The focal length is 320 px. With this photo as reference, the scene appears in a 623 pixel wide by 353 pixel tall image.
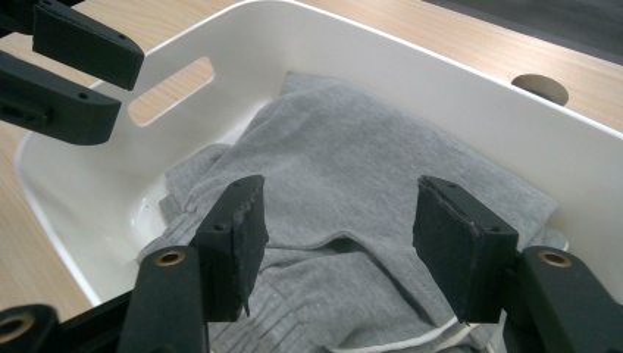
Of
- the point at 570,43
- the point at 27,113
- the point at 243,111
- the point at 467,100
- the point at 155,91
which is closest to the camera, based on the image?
the point at 27,113

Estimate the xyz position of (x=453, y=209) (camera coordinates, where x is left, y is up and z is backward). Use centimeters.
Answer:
(-3.5, -0.8, -7.9)

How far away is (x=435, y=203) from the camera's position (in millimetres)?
86

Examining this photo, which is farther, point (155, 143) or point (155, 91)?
point (155, 91)

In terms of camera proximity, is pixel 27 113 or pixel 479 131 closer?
pixel 27 113

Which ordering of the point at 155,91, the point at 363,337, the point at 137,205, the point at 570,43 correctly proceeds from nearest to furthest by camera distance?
the point at 363,337 → the point at 137,205 → the point at 155,91 → the point at 570,43

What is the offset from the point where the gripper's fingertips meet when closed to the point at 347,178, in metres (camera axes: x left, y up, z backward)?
(-0.016, 0.005, -0.102)

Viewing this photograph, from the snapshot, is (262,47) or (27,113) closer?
(27,113)

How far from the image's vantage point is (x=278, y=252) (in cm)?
17.8

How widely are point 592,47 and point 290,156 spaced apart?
6.175ft

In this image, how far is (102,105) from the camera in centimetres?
11.4

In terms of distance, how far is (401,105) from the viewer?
0.225m

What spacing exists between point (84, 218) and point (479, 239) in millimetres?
211

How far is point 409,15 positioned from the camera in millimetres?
386

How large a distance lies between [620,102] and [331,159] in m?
0.284

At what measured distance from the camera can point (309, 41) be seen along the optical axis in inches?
9.63

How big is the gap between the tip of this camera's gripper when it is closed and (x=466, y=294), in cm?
5.2

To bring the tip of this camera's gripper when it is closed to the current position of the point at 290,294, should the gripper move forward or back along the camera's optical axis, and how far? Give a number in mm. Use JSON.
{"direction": "forward", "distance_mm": 52}

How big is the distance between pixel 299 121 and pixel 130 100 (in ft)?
0.365

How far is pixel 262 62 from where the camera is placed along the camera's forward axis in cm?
27.7

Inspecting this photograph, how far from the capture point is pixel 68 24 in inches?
5.27

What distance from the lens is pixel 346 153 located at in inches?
8.54

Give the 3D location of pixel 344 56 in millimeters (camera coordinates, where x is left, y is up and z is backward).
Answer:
(-24, 87, -231)

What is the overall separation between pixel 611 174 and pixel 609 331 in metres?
0.150

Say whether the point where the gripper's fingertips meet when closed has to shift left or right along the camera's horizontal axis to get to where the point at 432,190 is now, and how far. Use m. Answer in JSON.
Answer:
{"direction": "right", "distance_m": 0.025}

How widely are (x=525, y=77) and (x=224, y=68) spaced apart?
0.955ft

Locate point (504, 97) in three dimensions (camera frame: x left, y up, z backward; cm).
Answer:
(-10.7, 4.3, -17.5)
